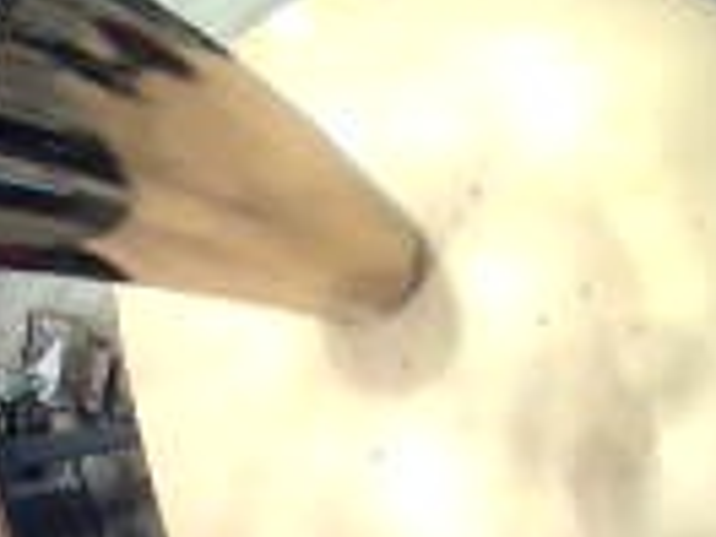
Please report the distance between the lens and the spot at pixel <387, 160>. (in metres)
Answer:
Estimated at 0.354 m.
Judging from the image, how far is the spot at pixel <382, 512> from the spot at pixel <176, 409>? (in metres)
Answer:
My estimate is 0.254 m.
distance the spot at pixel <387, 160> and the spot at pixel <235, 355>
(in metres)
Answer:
Best guess: 0.221 m.
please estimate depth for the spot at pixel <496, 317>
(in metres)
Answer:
Approximately 0.286 m.
